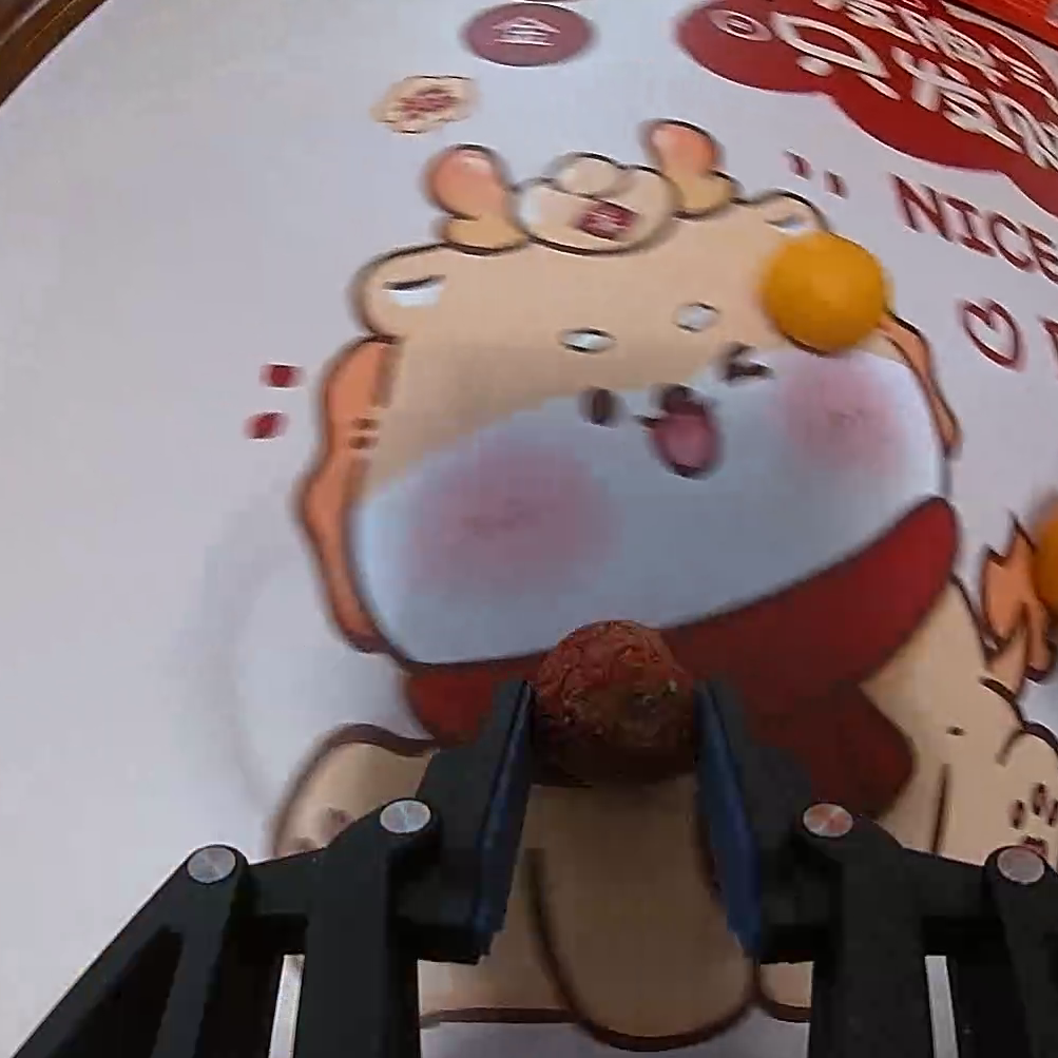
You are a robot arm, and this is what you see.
### Would a rightward swipe starting at the reddish-brown fruit at (611, 687), as seen by the camera, head toward the small orange at (822, 287)?
A. yes
B. no
A

### If you numbered the reddish-brown fruit at (611, 687) and the small orange at (822, 287) from right to left, which would get number 1: the small orange at (822, 287) or the reddish-brown fruit at (611, 687)?
A. the reddish-brown fruit
B. the small orange
B

### If you cropped rows off the top of the photo one at a time, which of the reddish-brown fruit at (611, 687) or the small orange at (822, 287) would disappear first?
A. the small orange
B. the reddish-brown fruit
A

### Using screen coordinates where y increases downward, is the dy needed to move a cursor from the small orange at (822, 287) to the reddish-brown fruit at (611, 687) negative or positive?
A. negative
B. positive
B

